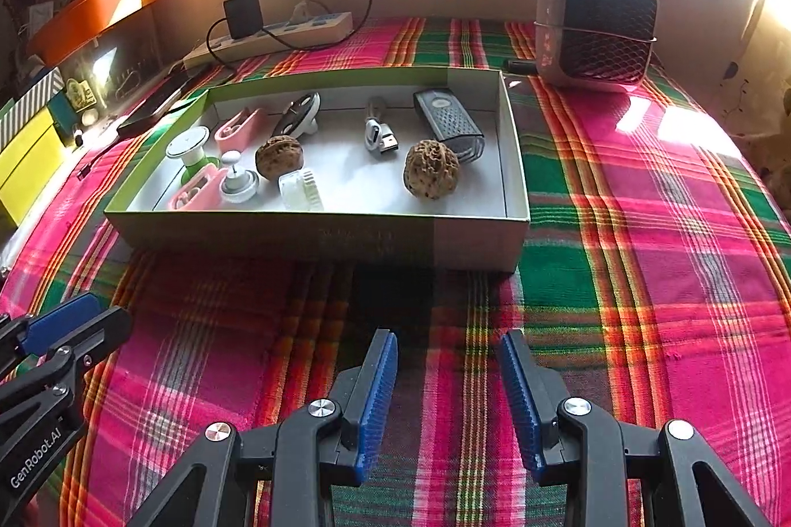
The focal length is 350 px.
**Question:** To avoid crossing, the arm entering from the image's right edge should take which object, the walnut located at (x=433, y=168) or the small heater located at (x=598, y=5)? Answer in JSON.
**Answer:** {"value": "the small heater"}

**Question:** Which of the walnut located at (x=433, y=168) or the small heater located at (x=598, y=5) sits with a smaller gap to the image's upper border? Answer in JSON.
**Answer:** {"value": "the small heater"}

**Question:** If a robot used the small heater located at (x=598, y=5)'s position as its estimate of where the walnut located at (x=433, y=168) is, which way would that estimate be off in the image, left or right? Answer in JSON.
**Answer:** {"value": "right"}

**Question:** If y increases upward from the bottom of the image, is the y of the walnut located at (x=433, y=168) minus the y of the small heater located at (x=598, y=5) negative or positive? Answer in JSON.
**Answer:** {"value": "negative"}

